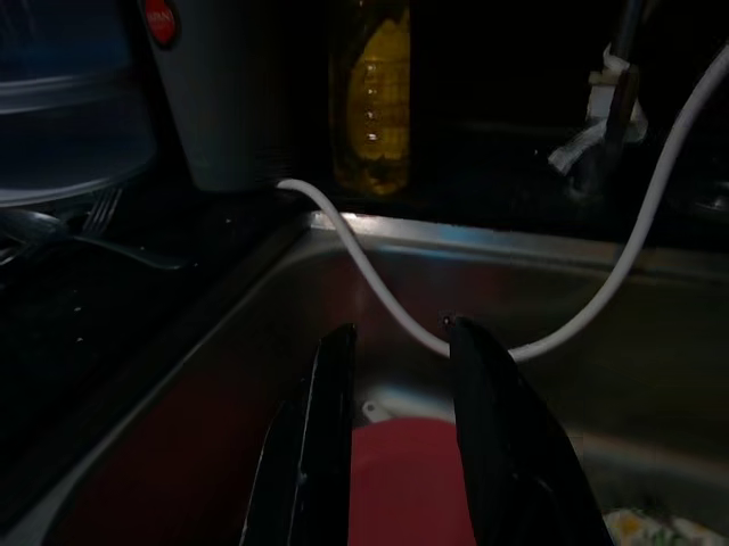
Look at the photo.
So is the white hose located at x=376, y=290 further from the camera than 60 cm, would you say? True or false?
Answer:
False.
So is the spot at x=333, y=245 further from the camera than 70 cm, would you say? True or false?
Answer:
False.
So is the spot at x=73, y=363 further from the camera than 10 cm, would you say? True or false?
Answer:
True.
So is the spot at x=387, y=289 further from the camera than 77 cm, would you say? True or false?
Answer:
False.
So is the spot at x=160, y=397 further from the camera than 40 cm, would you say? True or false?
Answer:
False.
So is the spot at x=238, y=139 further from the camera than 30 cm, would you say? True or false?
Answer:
True.
